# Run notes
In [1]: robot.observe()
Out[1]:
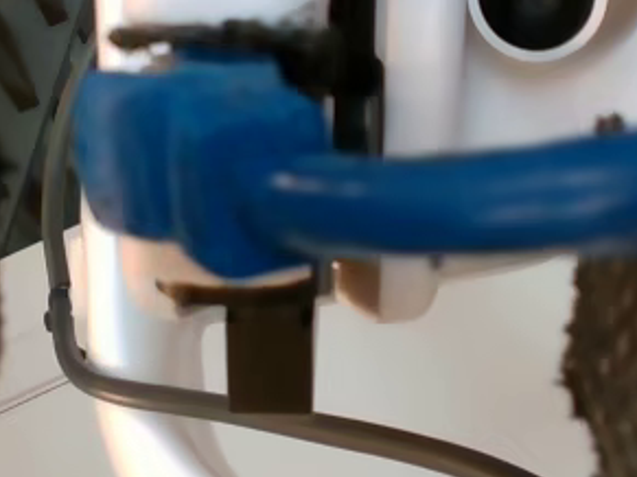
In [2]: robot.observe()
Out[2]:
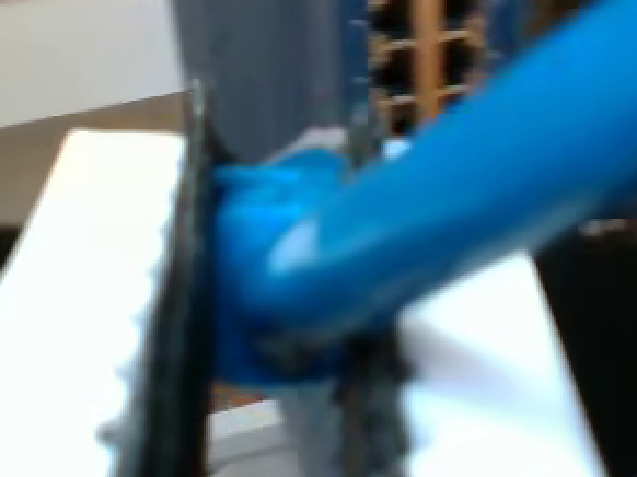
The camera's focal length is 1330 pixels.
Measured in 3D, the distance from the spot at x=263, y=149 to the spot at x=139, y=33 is 2.4 meters.
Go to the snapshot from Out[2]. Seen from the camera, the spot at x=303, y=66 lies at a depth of 0.3 meters.
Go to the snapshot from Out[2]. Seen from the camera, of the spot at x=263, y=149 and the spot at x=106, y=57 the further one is the spot at x=106, y=57.
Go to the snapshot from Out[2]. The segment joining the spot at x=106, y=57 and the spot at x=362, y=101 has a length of 2.5 meters.
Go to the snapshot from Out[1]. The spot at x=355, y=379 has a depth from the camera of 1.5 meters.
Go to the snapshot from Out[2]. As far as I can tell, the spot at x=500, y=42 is 0.3 meters from the camera.
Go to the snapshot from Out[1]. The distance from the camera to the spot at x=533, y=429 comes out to 1.5 meters.
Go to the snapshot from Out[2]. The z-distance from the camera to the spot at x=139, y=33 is 2.7 meters.
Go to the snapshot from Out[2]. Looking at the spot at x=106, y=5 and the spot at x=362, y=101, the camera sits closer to the spot at x=362, y=101.
